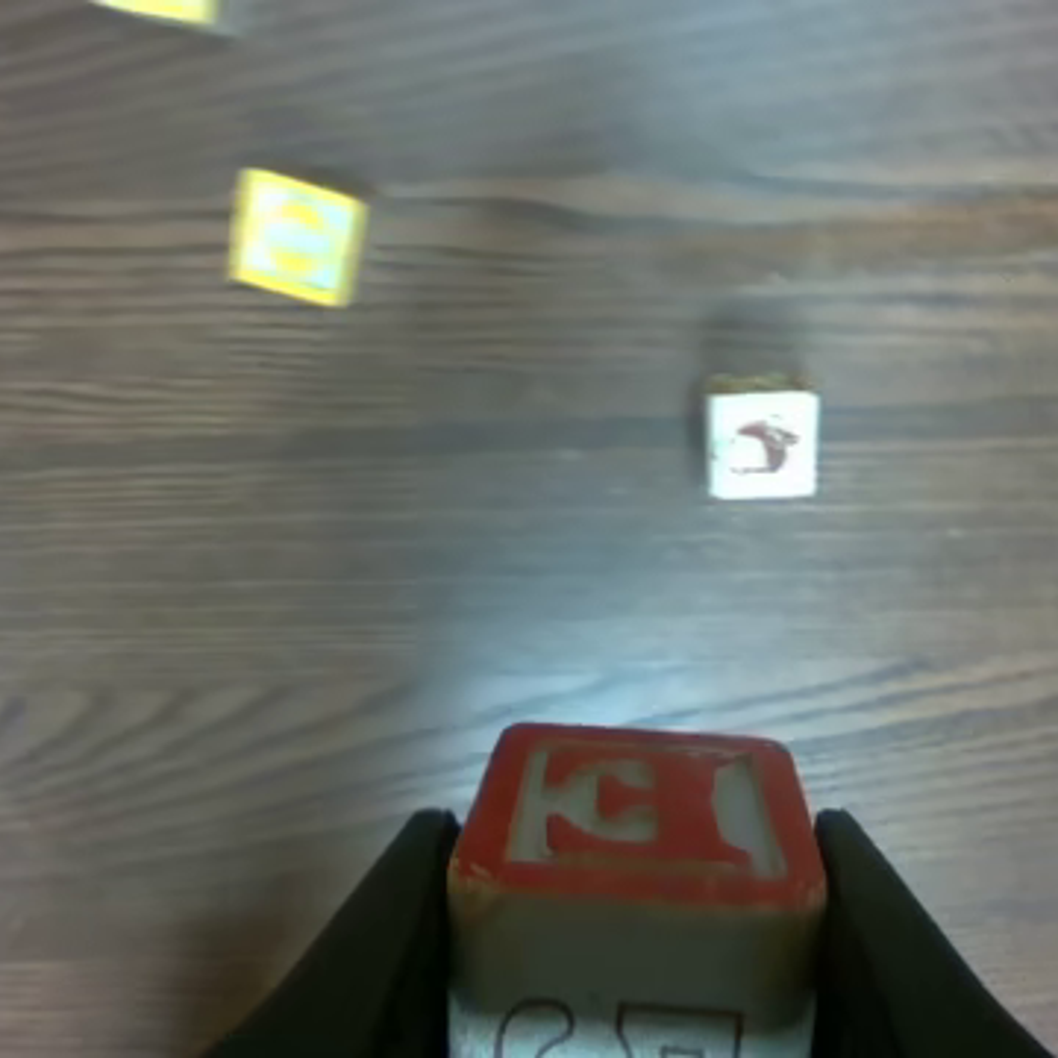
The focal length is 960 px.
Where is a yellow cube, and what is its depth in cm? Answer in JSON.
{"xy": [295, 218], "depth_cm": 25.2}
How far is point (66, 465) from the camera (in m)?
0.307
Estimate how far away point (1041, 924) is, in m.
0.374
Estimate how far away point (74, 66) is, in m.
0.265
